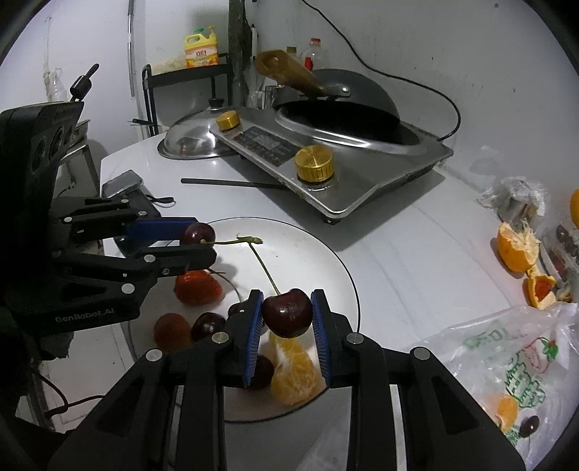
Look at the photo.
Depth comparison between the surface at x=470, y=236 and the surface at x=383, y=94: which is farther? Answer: surface at x=383, y=94
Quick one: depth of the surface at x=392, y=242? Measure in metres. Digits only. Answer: 0.258
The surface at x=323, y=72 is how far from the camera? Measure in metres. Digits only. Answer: 0.358
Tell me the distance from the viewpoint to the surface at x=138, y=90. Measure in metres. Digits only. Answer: 0.825
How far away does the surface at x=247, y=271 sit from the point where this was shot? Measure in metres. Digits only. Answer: 0.208
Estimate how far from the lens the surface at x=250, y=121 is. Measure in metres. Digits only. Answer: 0.348
